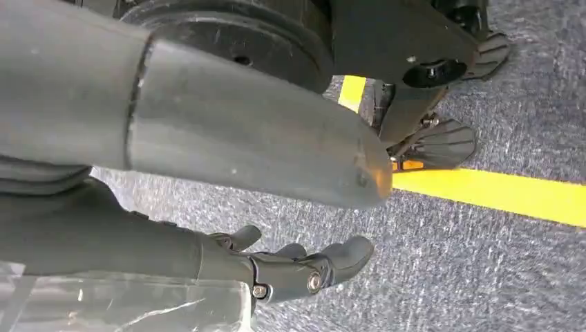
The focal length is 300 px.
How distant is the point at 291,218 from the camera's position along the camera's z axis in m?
0.849

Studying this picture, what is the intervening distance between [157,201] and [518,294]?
1189 mm

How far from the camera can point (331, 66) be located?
16.9 cm

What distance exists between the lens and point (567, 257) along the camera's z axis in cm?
49.3

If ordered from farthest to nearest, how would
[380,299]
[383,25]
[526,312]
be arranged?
[380,299] > [526,312] > [383,25]

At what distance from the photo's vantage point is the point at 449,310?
58.2 cm

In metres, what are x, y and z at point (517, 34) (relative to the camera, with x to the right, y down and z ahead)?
(0.449, -0.268, 0.592)

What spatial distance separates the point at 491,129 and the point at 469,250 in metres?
0.243

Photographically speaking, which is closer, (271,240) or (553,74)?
(553,74)

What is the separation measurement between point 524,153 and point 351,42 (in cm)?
52.1

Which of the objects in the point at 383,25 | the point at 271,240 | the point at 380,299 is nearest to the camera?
the point at 383,25

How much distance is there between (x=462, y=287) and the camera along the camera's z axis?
576mm

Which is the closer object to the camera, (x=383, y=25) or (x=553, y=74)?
(x=383, y=25)

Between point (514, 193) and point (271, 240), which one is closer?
point (514, 193)

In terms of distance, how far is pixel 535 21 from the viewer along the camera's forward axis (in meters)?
0.579

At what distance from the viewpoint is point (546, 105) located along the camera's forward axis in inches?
21.41

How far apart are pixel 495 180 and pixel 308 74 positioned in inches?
22.20

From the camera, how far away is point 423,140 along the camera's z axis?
2.081 feet

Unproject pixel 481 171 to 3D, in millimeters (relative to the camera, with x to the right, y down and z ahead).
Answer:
(372, 7, 588)

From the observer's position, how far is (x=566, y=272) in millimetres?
492

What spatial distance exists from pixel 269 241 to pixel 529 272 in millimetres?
603

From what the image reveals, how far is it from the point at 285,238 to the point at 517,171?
0.564 metres

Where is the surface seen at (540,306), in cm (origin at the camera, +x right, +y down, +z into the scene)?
(41.9, 23.6, 50.4)
